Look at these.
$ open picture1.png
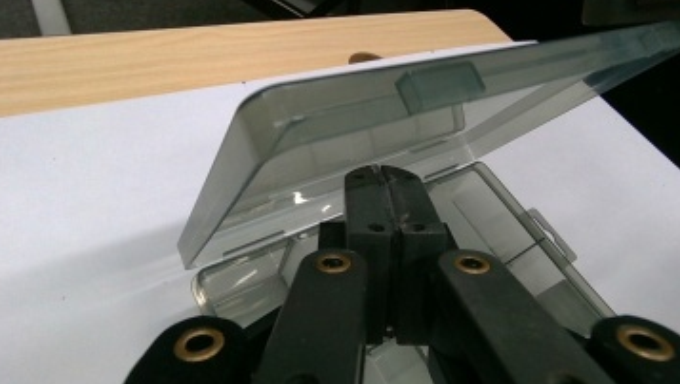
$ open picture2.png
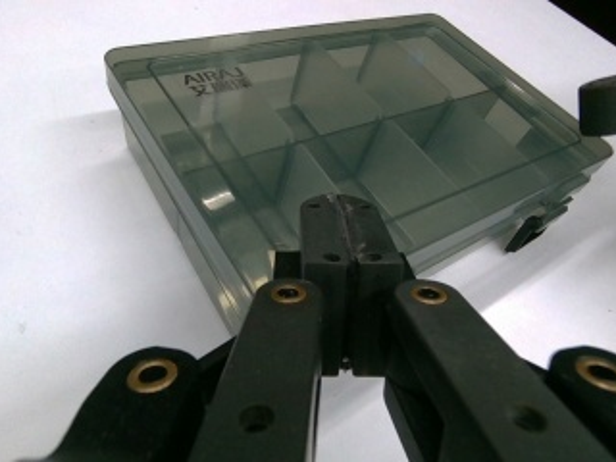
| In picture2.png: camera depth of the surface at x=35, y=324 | 14.3 cm |
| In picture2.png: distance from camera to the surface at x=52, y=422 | 12.8 cm |
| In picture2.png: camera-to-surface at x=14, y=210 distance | 16.7 cm |
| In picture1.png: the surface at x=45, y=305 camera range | 19.3 cm |
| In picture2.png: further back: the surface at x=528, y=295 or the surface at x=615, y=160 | the surface at x=615, y=160 |
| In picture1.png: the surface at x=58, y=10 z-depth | 118.7 cm |
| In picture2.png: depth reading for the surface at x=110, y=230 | 17.1 cm |
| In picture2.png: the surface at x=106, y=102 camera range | 21.4 cm |
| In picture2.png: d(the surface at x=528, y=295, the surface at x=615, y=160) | 16.8 cm |
